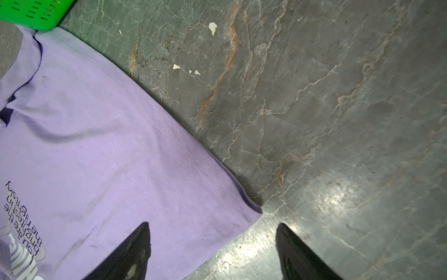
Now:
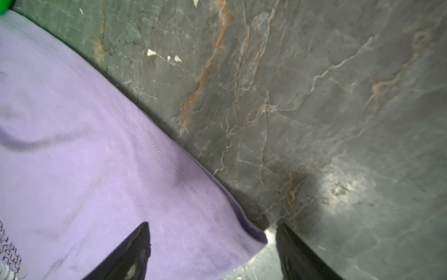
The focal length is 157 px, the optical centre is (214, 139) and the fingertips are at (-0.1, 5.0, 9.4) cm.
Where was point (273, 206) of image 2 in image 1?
[267, 186]
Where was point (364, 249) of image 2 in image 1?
[334, 218]
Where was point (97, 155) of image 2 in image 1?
[125, 146]
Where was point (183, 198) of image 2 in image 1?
[197, 181]
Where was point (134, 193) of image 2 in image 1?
[155, 178]
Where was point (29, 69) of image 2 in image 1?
[70, 75]
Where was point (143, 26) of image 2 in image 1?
[171, 46]
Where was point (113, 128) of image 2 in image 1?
[140, 124]
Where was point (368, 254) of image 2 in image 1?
[337, 222]
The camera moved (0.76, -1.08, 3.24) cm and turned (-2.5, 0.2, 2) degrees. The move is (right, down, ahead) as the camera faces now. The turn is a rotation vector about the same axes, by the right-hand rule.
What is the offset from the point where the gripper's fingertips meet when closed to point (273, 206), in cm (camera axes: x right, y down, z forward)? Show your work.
Match in image 1: (267, 186)
Lens distortion: small
Corrected for the turn = (267, 186) rotated by (2.5, -0.2, -2) degrees = (267, 177)
Parallax in y = 177 - 206 = -29 px
Pixels from centre = 177 - 139 = 38 px
Depth = (focal length · move down - pixels from centre · move ahead) / parallax = (157 · (-1.08) - 38 · 3.24) / (-29) = (-169.56 - 123.12) / (-29) = -292.68 / (-29) = 10.1 cm
Right of the camera ≈ 3.8 cm
Down from the camera ≈ 4.0 cm
Offset = (right, down, depth) - fingertips = (3.8, 4.0, 10.1) - (-0.1, 5.0, 9.4) = (3.9, -1.0, 0.7) cm
Is that point where the fingertips would close? maybe
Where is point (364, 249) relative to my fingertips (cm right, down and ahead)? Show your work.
Match in image 1: (334, 218)
Lens distortion: small
Corrected for the turn = (334, 218) rotated by (2.5, -0.2, -2) degrees = (333, 205)
Parallax in y = 205 - 249 = -44 px
Pixels from centre = 205 - 139 = 66 px
Depth = (focal length · move down - pixels from centre · move ahead) / parallax = (157 · (-1.08) - 66 · 3.24) / (-44) = (-169.56 - 213.84) / (-44) = -383.4 / (-44) = 8.7 cm
Right of the camera ≈ 8.4 cm
Down from the camera ≈ 5.7 cm
Offset = (right, down, depth) - fingertips = (8.4, 5.7, 8.7) - (-0.1, 5.0, 9.4) = (8.5, 0.7, -0.7) cm
Is that point where the fingertips would close? no
